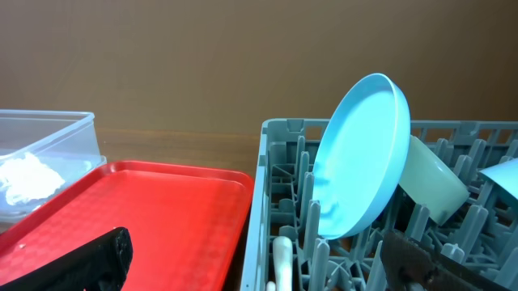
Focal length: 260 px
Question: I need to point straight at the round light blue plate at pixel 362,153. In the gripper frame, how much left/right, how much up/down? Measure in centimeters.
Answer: Right by 12.4 cm / down by 6.7 cm.

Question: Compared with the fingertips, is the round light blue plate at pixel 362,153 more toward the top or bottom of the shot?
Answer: Top.

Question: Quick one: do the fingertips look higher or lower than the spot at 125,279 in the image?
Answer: Higher.

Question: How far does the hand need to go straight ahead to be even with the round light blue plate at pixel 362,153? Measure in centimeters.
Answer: Roughly 20.7 cm.

